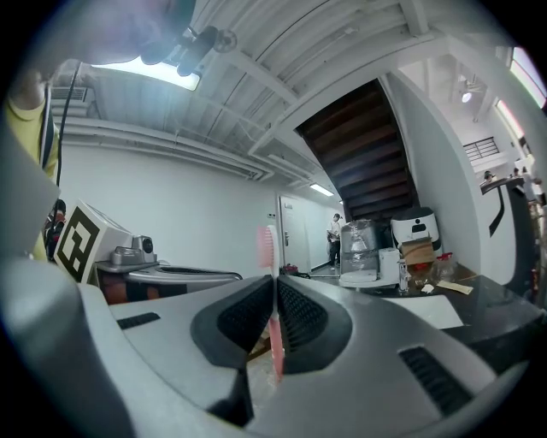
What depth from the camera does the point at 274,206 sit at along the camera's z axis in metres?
2.98

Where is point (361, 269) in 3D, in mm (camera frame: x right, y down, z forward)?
(1165, 714, 1487)

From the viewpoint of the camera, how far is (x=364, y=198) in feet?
7.17

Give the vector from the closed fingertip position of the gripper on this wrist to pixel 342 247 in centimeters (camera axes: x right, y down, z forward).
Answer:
(98.2, 40.8, 163.6)

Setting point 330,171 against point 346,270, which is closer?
point 346,270

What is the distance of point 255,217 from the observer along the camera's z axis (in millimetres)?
2587

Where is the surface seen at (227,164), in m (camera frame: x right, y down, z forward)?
(-0.895, -0.964, 2.246)

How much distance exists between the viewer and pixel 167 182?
162.8cm

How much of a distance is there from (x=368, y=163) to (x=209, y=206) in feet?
8.70

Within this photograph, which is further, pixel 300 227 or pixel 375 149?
pixel 300 227

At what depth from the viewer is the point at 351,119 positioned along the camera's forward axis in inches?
53.24

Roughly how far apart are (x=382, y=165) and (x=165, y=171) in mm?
3408

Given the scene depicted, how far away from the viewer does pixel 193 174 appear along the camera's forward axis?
1.92 meters

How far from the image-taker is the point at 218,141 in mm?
1909

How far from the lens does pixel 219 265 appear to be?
6.354ft

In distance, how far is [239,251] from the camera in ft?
7.28

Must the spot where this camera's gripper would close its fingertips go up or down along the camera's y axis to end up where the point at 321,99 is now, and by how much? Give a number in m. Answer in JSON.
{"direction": "up", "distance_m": 1.364}

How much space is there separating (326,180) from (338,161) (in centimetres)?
170.7

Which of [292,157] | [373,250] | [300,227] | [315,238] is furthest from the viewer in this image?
[315,238]

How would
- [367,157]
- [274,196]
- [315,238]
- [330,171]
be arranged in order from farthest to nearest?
1. [315,238]
2. [274,196]
3. [330,171]
4. [367,157]

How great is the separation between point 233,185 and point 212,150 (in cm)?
79.5

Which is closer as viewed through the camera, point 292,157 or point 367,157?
point 367,157

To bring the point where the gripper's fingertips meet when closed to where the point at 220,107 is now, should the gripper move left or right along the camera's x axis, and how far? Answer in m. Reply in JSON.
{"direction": "left", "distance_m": 0.651}

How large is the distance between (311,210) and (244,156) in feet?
8.39

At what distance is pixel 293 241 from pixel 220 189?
2048mm

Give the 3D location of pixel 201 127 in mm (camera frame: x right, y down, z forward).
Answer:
(-1125, -1350, 1572)

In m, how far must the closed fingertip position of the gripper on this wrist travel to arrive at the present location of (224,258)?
2.19
